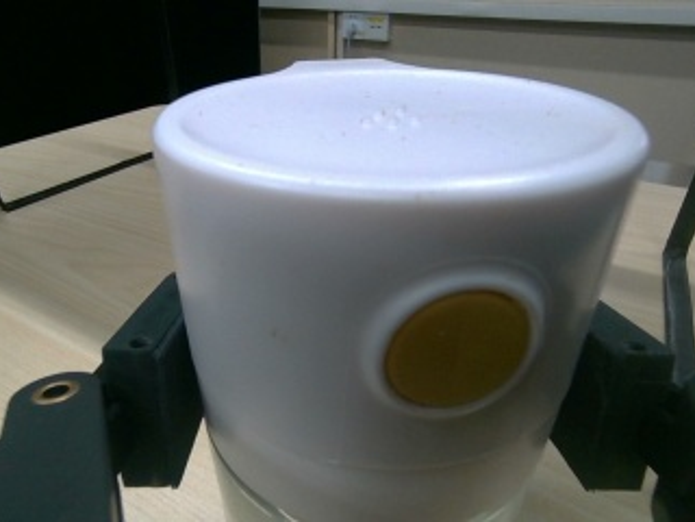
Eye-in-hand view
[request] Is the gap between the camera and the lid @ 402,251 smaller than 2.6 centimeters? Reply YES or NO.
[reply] NO
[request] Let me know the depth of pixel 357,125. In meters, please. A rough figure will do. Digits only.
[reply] 0.07
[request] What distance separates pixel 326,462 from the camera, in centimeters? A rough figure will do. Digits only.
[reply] 7
